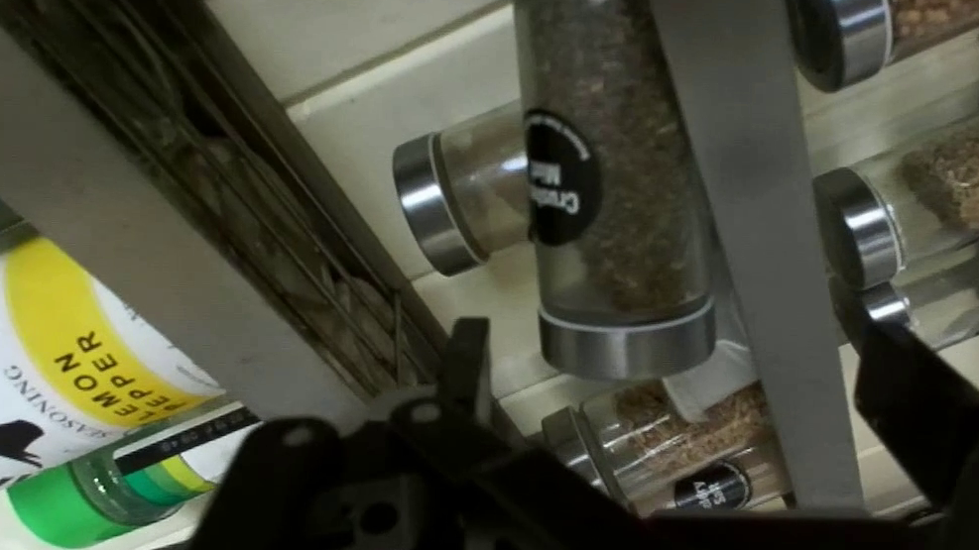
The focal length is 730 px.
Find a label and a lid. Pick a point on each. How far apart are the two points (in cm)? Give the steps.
Label: at (564, 178), depth ~ 16.0 cm
Lid: at (856, 226), depth ~ 24.7 cm
Gap in the image plane ~ 10.3 cm
Depth gap = 24.7 - 16.0 = 8.7 cm
Distance = sqrt(gap in the image plane**2 + depth gap**2) = sqrt(10.3**2 + 8.7**2) = 13.5 cm
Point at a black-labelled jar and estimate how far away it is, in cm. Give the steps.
Position in the image: (613, 178)
Opposite edges: (529, 182), (695, 170)
Span in pixels = sqrt((695 - 529)**2 + (182 - 170)**2) = 166 px
True span ~ 3.7 cm
Depth = focal length * true span / span in pixels = 730 * 3.7 / 166 = 16.3 cm
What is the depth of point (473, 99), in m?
0.23
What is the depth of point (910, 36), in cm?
19.4
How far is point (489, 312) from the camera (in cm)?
29.3
